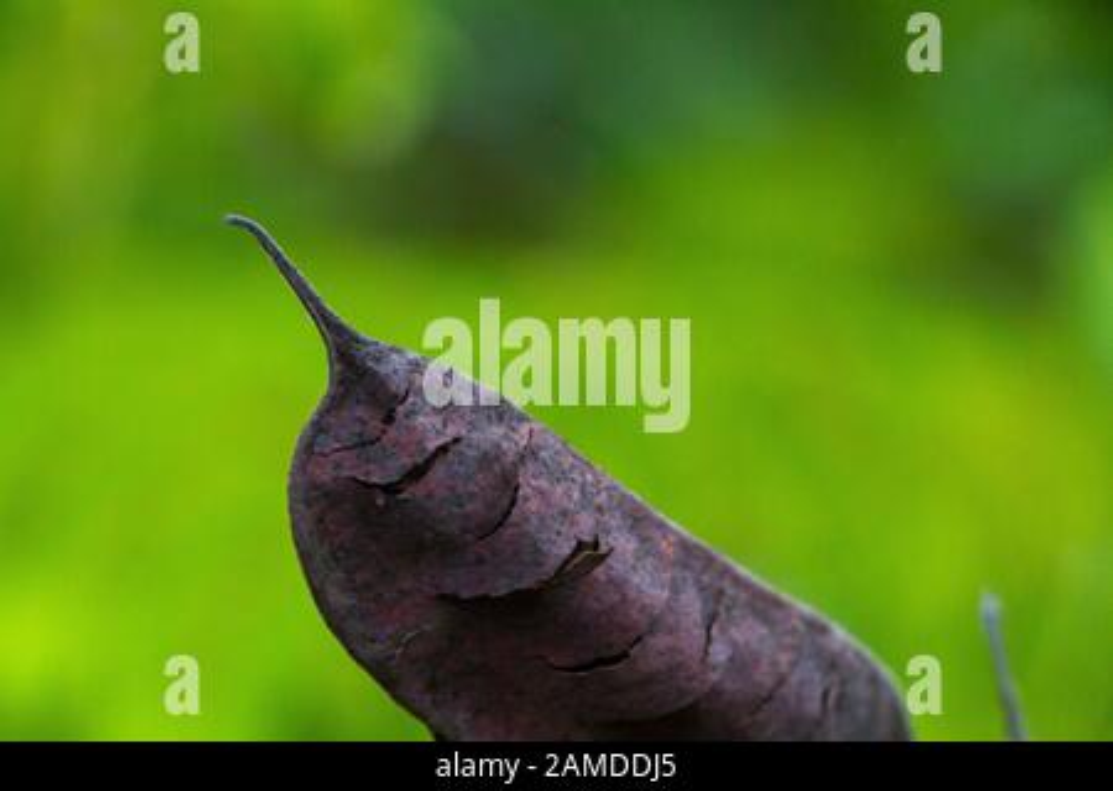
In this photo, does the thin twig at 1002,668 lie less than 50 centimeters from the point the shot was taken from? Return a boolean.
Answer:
True
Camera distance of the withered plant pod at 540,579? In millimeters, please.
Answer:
200 millimeters
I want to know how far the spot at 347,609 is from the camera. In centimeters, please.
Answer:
20 centimeters
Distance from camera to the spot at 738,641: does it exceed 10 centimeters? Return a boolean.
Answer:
True
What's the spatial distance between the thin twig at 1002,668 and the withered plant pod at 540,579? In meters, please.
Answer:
0.04 meters
